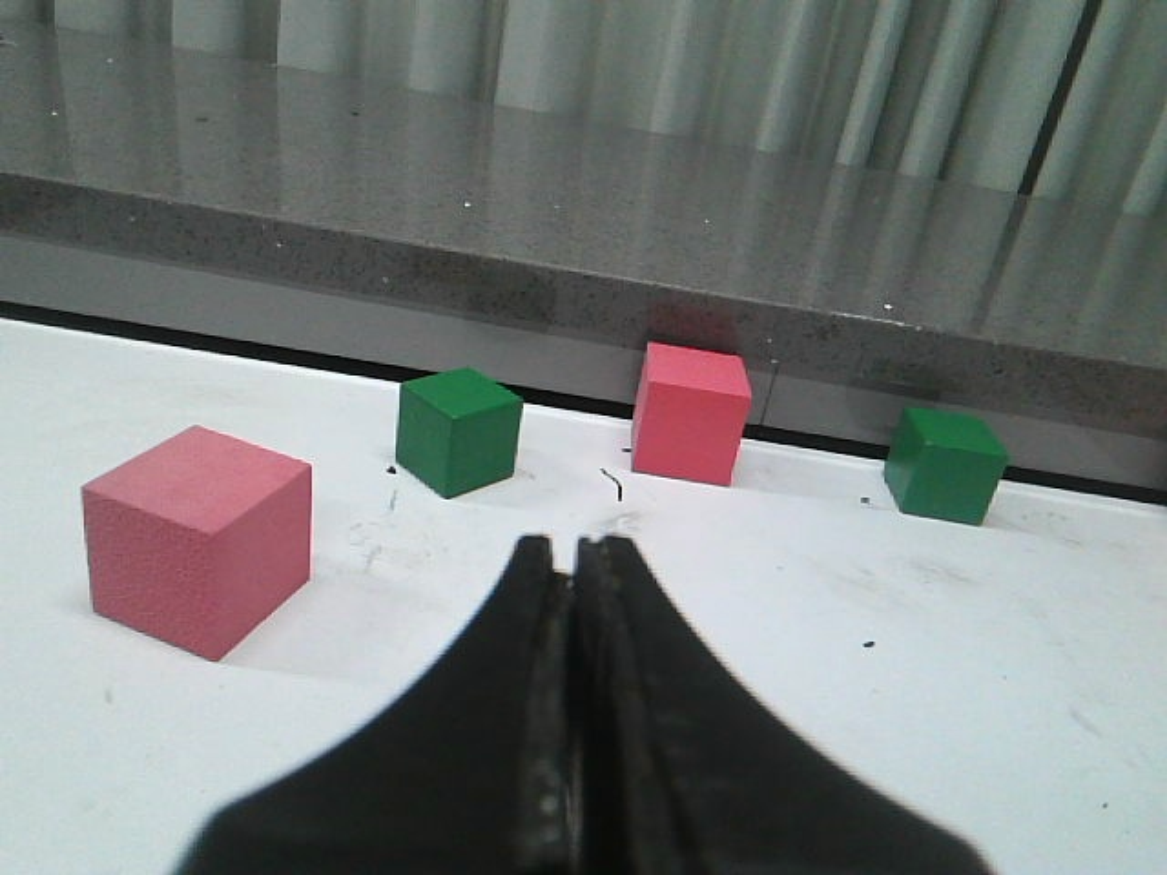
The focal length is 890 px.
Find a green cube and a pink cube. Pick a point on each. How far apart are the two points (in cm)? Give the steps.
Green cube: pixel (945, 460), depth ≈ 51.3 cm
Pink cube: pixel (201, 524), depth ≈ 32.4 cm
Difference in the image plane ≈ 34.4 cm
Depth difference = 51.3 - 32.4 = 18.9 cm
Distance = √(difference in the image plane² + depth difference²) = √(34.4² + 18.9²) = 39.3 cm
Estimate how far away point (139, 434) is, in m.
0.481
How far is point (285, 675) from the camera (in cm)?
34.4
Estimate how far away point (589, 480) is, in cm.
50.8
